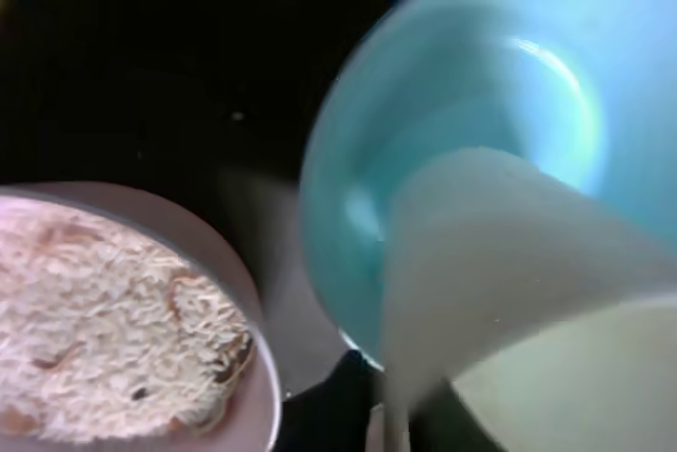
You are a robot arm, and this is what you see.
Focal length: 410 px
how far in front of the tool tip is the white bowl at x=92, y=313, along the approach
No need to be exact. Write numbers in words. Thirty-two millimetres.
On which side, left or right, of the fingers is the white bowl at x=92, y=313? Left.
